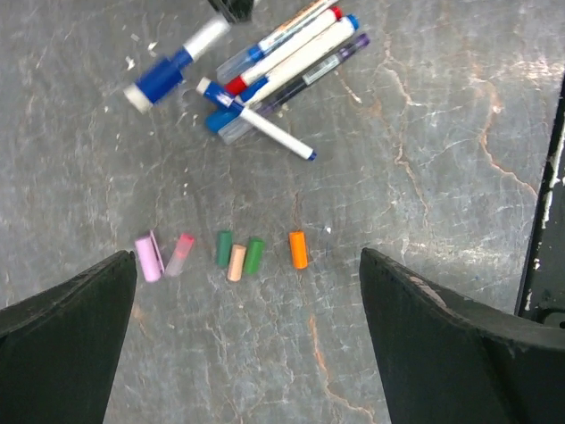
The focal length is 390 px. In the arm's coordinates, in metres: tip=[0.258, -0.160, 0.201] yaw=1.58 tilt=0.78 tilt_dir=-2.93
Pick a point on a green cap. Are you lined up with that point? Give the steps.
Green cap: at (254, 252)
Going straight down, the gripper lands at: (292, 206)
Offset right in the image ≈ -0.032 m
Offset up in the image ≈ -0.040 m
Image right, in the arm's axes = (cos(yaw), sin(yaw)) = (cos(1.58), sin(1.58)) = (-0.009, 1.000)
Image up, in the arm's axes = (-sin(yaw), cos(yaw)) = (-1.000, -0.009)
Move = offset right × image right + offset up × image up = -0.032 × (-0.009, 1.000) + (-0.040) × (-1.000, -0.009) = (0.040, -0.032) m
Goal = tip + move = (0.258, -0.160) + (0.040, -0.032) = (0.298, -0.192) m
Length of the move = √(0.040² + (-0.032)²) = 0.051 m
Lined up (within 0.02 m)? 0.051 ≥ 0.02, so no
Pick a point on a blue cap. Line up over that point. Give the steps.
Blue cap: at (220, 118)
Going straight down, the gripper lands at: (292, 206)
Offset right in the image ≈ -0.058 m
Offset up in the image ≈ 0.075 m
Image right, in the arm's axes = (cos(yaw), sin(yaw)) = (cos(1.58), sin(1.58)) = (-0.009, 1.000)
Image up, in the arm's axes = (-sin(yaw), cos(yaw)) = (-1.000, -0.009)
Move = offset right × image right + offset up × image up = -0.058 × (-0.009, 1.000) + 0.075 × (-1.000, -0.009) = (-0.074, -0.059) m
Goal = tip + move = (0.258, -0.160) + (-0.074, -0.059) = (0.184, -0.219) m
Length of the move = √((-0.074)² + (-0.059)²) = 0.095 m
Lined up already (within 0.02 m)? 0.095 ≥ 0.02, so no
